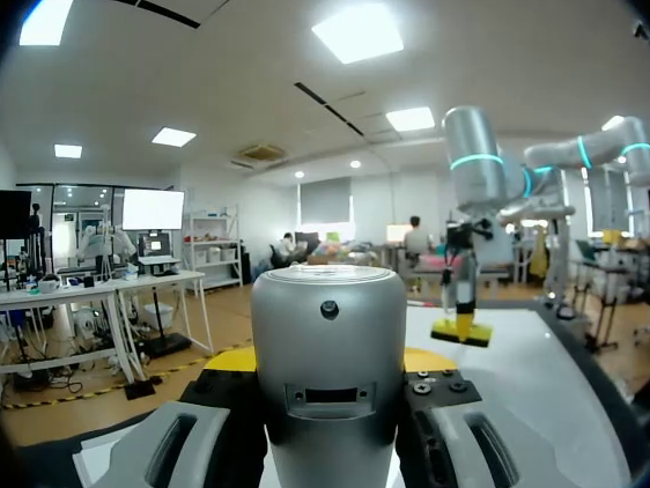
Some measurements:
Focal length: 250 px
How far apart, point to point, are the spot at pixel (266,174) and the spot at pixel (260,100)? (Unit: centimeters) Around 286cm
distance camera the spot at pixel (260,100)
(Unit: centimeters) Around 248cm
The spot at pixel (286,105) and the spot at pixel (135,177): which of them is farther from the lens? The spot at pixel (135,177)
